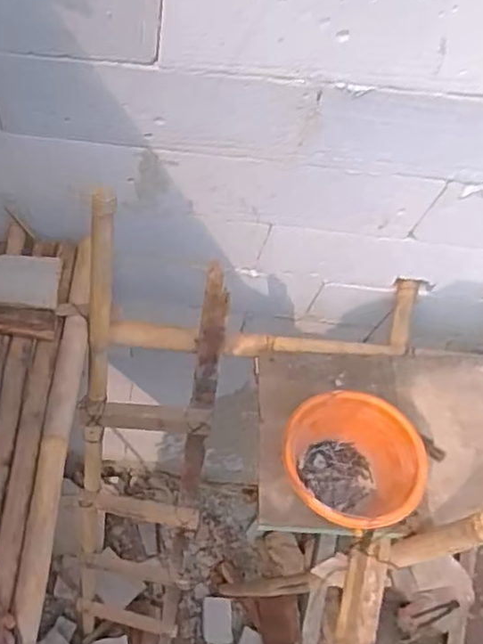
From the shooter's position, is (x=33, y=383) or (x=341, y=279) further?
(x=341, y=279)

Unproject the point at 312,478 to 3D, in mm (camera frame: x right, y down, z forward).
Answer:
(145, 347, 1416)

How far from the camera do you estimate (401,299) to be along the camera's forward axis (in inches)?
72.98

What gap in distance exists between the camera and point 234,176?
144.6 centimetres

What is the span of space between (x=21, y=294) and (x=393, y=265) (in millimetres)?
974

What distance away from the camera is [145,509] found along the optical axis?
6.692 ft

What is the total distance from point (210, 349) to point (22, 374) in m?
0.46

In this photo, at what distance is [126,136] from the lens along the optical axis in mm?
1350

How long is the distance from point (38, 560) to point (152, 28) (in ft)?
3.45

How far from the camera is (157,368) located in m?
2.41

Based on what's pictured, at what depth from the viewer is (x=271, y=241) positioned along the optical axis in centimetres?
168.6

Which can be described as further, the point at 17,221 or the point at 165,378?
the point at 165,378

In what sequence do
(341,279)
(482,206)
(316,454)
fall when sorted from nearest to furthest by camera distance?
(316,454) → (482,206) → (341,279)

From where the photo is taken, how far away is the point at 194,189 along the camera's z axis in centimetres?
147.5

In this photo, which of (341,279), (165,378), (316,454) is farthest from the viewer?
(165,378)

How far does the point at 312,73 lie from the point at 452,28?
227 mm

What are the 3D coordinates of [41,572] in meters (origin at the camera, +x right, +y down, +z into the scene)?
(-0.418, 0.526, 1.236)

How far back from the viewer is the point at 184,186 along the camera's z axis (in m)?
1.47

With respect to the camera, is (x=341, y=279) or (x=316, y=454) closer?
(x=316, y=454)

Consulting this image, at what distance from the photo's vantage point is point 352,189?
4.995ft

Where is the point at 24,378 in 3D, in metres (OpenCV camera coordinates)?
(-0.523, 0.136, 1.443)

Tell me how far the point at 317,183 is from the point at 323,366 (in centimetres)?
42.3

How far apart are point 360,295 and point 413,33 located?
865 mm
